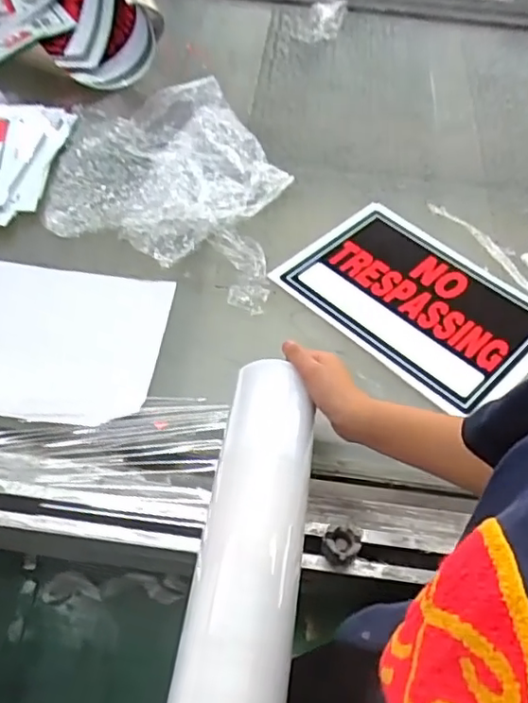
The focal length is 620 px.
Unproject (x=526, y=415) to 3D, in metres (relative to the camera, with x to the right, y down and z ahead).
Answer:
(0.168, 0.041, 0.398)

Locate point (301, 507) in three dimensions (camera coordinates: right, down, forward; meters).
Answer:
(0.036, 0.150, 0.585)

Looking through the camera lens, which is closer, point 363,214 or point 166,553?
point 166,553

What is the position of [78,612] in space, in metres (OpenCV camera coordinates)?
(-0.181, 0.255, 0.586)

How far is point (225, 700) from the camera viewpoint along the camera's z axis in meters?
0.458

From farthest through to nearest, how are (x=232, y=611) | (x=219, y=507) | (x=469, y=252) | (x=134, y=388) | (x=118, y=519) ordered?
(x=469, y=252) > (x=134, y=388) > (x=118, y=519) > (x=219, y=507) > (x=232, y=611)

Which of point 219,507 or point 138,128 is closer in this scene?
point 219,507

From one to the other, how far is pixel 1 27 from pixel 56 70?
257 millimetres

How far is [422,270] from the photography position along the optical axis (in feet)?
3.006

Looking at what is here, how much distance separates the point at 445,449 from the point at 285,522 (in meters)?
0.162

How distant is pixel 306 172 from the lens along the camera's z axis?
1.056 m

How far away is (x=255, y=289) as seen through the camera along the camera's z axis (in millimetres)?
877

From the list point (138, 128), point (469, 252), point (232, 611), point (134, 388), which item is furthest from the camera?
point (138, 128)

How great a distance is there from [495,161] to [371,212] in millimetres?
302

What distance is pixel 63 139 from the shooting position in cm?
105.6

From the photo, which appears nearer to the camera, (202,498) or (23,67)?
(202,498)

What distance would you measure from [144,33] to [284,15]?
0.376 meters

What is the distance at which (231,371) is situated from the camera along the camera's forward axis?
0.795 m

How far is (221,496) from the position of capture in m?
0.575

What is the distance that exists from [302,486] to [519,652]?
37.8 cm

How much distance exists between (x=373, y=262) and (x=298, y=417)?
377 mm

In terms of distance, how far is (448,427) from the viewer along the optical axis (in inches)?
22.18

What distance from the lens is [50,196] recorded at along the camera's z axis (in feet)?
3.269
